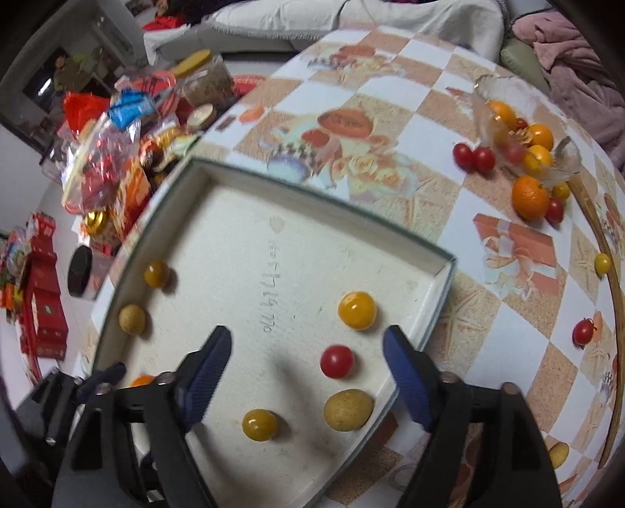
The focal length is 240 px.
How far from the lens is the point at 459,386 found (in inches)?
2.50

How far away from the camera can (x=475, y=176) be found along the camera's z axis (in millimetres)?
152

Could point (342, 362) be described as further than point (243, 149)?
No

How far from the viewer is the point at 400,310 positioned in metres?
0.141

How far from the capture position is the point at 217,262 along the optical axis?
0.570 feet

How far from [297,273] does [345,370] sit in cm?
7.0

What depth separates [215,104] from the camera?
453mm

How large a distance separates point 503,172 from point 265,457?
0.301 metres

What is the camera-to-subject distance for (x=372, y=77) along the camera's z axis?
203 millimetres

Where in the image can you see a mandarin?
[530,196]

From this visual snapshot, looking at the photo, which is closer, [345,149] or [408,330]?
[408,330]

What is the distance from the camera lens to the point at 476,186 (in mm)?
150

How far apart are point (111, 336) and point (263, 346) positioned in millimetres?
149

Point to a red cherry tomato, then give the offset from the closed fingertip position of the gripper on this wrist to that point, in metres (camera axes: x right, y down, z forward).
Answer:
(337, 360), offset (0.016, 0.016, -0.003)

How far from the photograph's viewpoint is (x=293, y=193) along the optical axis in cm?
14.8

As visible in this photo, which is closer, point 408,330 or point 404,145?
point 408,330

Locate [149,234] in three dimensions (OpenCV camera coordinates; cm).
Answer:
(-13.0, -2.7, 16.7)

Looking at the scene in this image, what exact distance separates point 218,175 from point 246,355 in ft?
0.467

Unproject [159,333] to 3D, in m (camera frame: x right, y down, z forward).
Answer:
(-0.125, 0.057, 0.170)
